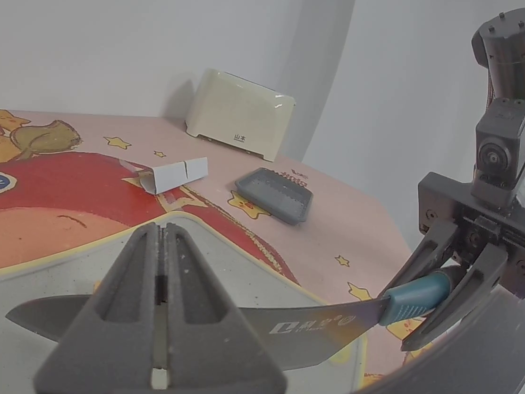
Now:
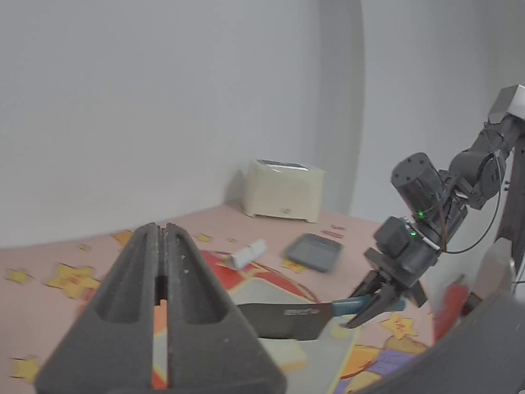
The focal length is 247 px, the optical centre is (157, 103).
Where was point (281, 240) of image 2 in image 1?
[229, 170]
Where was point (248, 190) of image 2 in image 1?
[196, 105]
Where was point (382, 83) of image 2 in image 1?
[363, 45]
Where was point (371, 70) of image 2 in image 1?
[355, 29]
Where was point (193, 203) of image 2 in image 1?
[119, 102]
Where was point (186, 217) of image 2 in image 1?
[107, 117]
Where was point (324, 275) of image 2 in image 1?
[291, 229]
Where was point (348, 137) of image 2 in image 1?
[312, 94]
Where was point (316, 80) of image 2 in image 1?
[293, 25]
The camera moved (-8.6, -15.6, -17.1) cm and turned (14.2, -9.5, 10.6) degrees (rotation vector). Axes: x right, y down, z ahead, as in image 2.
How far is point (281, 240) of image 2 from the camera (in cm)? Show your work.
Match in image 1: (229, 170)
Lens distortion: too large to triangulate
Depth by eye ≈ 52.2 cm
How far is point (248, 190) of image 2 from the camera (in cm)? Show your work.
Match in image 1: (196, 105)
Lens distortion: too large to triangulate
Depth by eye ≈ 71.0 cm
